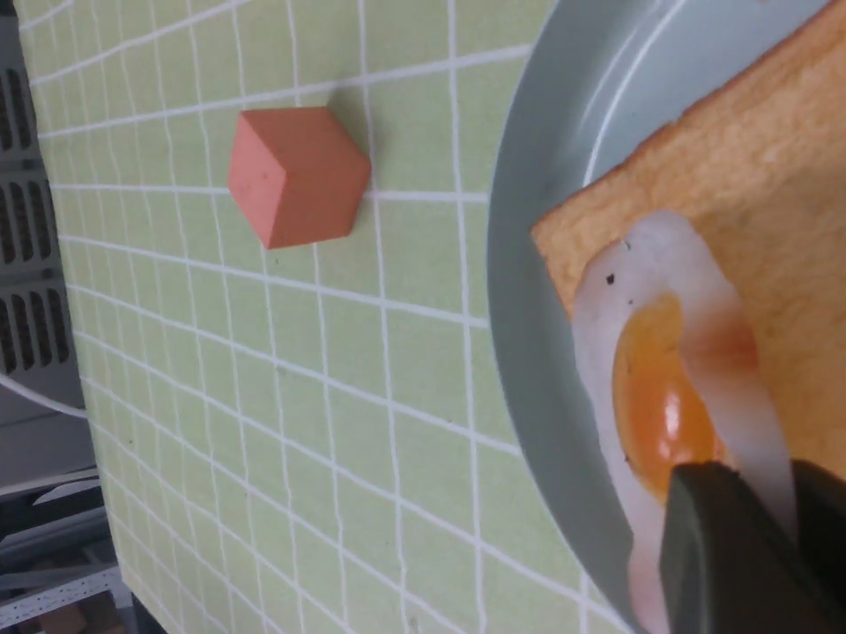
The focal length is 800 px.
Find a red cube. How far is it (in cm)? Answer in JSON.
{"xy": [298, 176], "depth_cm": 27.1}
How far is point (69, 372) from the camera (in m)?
0.84
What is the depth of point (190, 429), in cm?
49.4
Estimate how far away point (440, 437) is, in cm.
28.6
